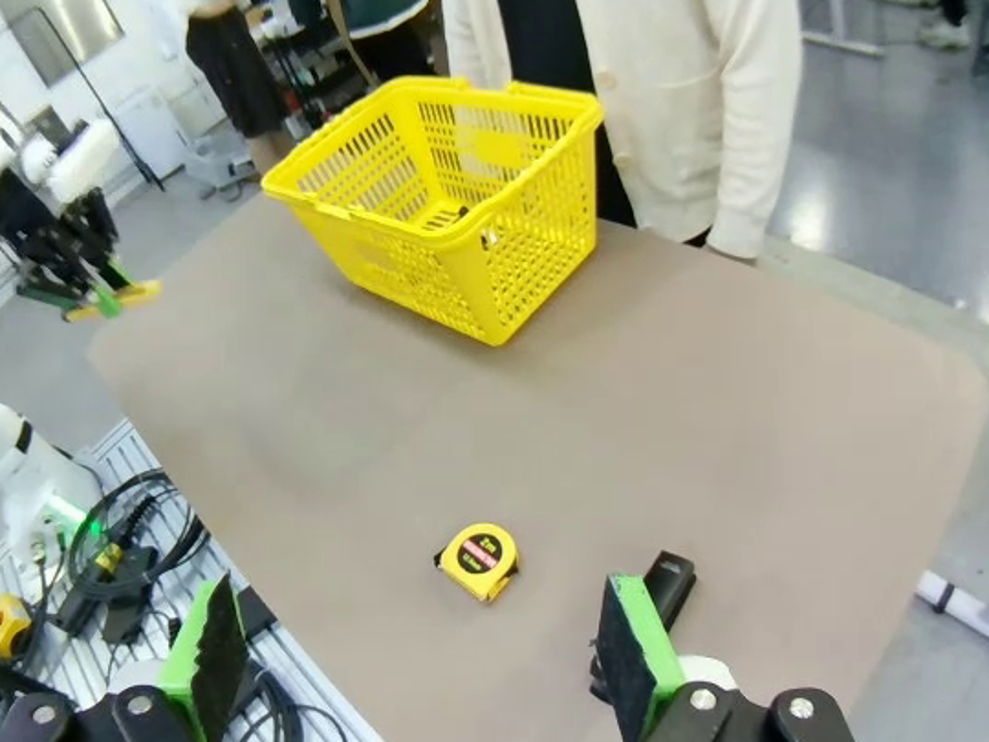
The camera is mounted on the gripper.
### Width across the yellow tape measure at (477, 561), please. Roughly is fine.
6 cm.

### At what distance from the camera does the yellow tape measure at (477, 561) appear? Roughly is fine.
53 cm.

